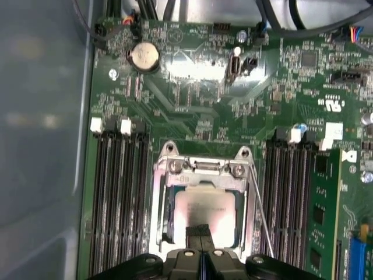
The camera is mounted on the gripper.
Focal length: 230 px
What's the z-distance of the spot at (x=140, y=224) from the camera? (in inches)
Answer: ~6.7 in
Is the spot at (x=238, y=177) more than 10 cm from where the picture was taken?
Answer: Yes
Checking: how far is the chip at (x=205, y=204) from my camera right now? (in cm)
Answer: ~16.4 cm
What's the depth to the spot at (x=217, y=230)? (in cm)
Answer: ~16.2 cm
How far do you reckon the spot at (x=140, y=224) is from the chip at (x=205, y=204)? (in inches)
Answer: ~2.0 in
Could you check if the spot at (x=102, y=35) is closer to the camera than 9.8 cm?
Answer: No
